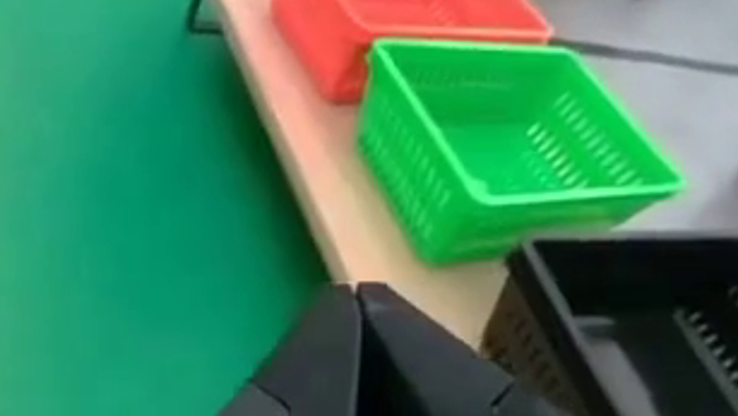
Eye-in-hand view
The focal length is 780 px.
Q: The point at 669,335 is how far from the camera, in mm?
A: 416 mm from the camera.
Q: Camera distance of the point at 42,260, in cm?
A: The camera is 35.2 cm from the point at 42,260.
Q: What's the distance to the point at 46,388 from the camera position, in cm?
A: It's 31.4 cm away.
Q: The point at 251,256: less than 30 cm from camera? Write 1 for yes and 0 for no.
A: 0
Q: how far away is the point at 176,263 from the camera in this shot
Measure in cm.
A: The point at 176,263 sits about 38.7 cm away.
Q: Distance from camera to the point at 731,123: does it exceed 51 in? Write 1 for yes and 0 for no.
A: 1
